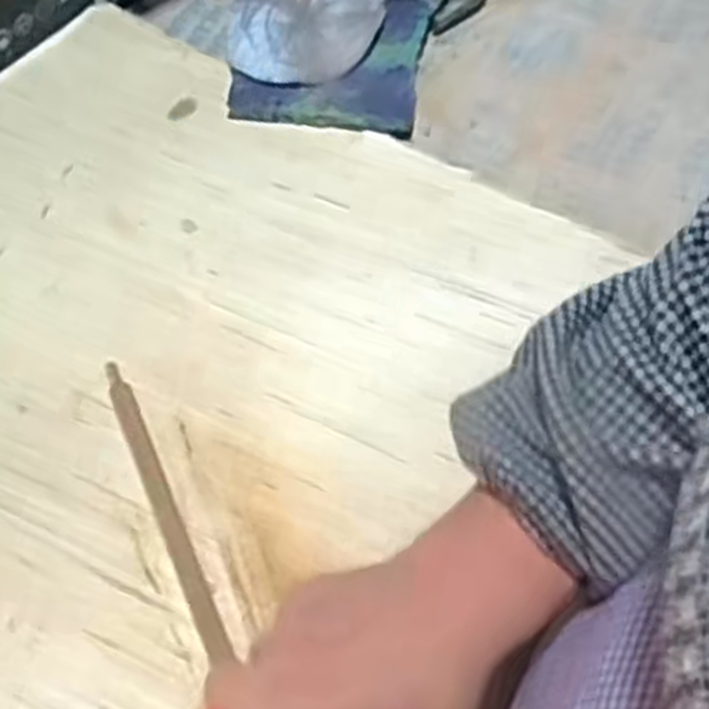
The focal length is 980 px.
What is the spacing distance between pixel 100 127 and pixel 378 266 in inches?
8.27

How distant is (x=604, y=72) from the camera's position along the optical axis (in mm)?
647

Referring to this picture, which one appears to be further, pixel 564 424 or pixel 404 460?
pixel 404 460

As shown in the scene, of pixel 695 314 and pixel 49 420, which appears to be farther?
pixel 49 420

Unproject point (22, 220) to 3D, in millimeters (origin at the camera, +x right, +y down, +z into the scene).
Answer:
(-209, -84, 605)

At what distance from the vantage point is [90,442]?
0.55 meters

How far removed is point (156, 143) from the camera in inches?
24.77

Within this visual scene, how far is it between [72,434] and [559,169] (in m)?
0.34

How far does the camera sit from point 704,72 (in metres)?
0.65

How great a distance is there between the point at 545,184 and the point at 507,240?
49 millimetres

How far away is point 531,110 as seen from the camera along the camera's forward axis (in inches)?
25.20

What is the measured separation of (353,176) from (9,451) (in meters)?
0.27

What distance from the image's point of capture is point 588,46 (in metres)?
0.66

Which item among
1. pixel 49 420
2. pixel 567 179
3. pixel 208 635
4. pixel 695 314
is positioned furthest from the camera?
pixel 567 179

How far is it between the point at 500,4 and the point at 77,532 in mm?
442

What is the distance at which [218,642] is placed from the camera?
0.50 metres

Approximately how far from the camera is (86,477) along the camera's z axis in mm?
540

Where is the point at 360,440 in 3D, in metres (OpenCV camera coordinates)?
(0.003, 0.047, 0.547)

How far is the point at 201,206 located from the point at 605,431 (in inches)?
13.17

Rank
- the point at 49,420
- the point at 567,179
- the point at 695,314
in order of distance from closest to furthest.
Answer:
the point at 695,314
the point at 49,420
the point at 567,179

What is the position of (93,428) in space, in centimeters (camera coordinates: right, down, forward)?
(-14.9, 4.2, 55.2)

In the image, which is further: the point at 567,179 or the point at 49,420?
the point at 567,179

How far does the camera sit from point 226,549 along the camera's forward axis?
0.52 metres
